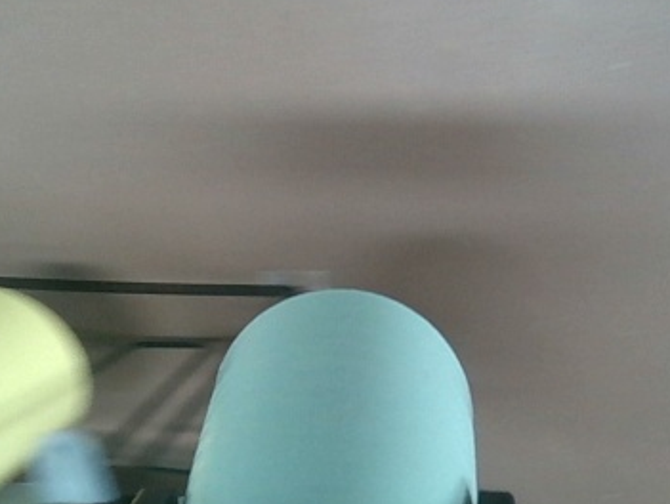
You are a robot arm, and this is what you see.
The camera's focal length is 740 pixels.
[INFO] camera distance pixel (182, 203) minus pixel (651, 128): 0.050 metres.
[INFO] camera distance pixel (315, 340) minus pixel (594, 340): -0.169 metres.
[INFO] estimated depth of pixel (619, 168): 0.324 metres.
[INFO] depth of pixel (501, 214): 0.340 metres.
